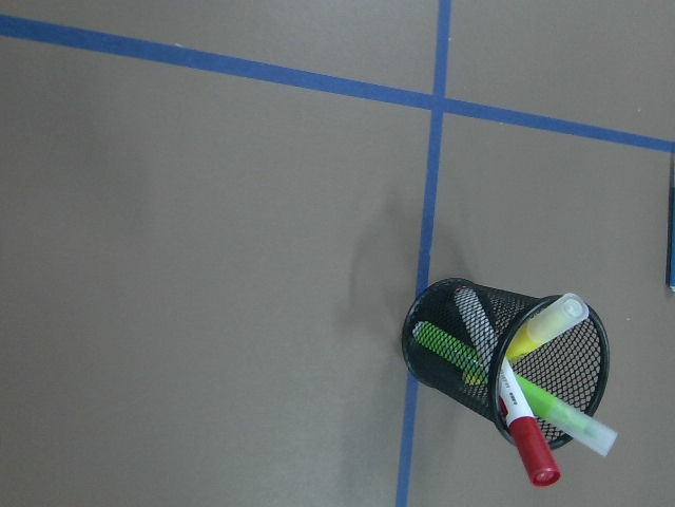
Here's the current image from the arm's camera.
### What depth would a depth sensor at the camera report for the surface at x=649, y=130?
It's roughly 0.429 m from the lens.

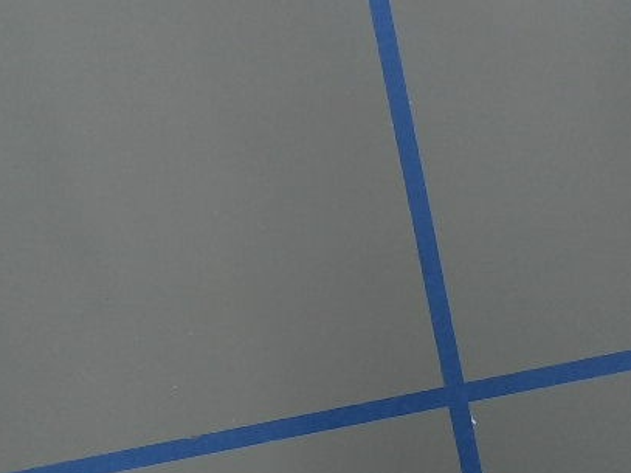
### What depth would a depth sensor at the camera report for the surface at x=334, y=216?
It's roughly 0.368 m from the lens.

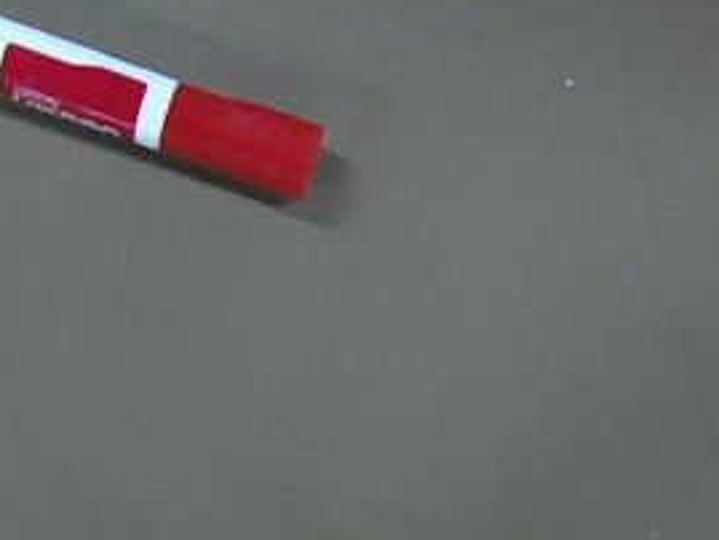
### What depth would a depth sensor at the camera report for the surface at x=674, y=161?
It's roughly 0.278 m from the lens.

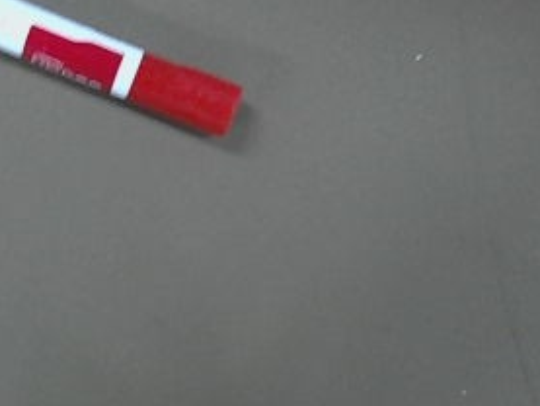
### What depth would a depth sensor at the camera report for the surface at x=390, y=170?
It's roughly 0.283 m from the lens.

